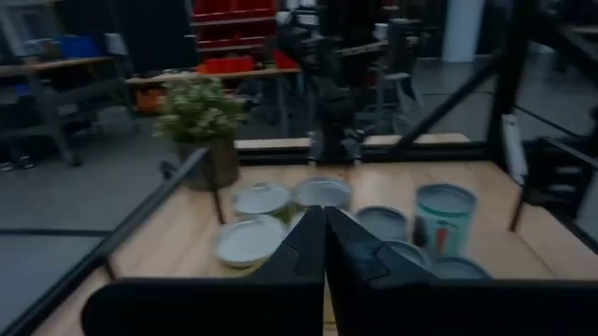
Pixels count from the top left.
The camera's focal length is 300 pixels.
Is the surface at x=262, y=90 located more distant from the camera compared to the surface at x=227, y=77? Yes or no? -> yes
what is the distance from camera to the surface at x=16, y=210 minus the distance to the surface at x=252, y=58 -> around -74 centimeters
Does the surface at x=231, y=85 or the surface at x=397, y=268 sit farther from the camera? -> the surface at x=231, y=85
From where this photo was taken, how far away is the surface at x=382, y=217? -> around 36 centimeters
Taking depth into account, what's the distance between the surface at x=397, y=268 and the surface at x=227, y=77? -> around 313 centimeters
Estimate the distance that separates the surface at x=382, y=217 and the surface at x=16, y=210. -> around 302 centimeters
